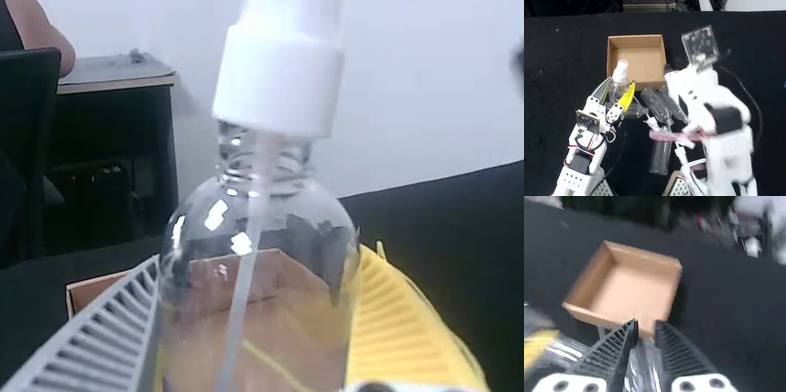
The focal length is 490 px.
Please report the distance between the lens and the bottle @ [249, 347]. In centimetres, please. Approximately 12.5 centimeters.
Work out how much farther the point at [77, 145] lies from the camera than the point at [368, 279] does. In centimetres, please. The point at [77, 145] sits 152.9 centimeters further back.
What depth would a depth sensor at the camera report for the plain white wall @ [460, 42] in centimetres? The depth is 93.3 centimeters.
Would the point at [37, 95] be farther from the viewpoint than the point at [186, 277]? Yes
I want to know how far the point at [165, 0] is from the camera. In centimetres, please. The depth is 178.0 centimeters.
